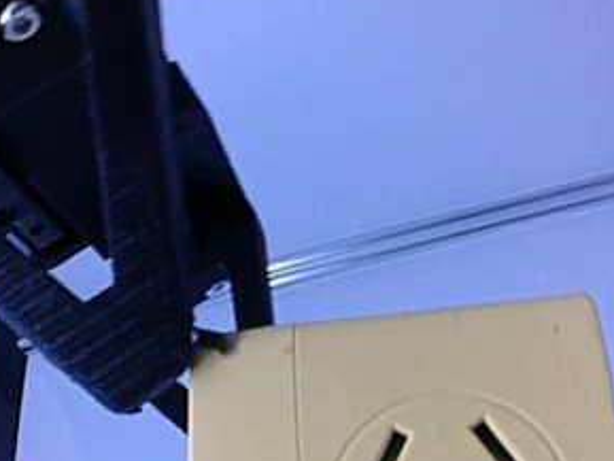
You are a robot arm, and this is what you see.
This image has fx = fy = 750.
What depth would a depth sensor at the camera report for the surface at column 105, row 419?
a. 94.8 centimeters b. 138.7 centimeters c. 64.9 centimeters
a
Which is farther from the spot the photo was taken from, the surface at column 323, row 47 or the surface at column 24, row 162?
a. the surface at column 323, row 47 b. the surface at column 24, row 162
a
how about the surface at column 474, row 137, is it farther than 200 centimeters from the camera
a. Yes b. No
b
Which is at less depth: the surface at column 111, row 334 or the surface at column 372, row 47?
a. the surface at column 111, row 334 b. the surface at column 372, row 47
a
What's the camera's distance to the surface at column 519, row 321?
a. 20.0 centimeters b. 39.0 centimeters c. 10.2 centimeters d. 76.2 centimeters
c
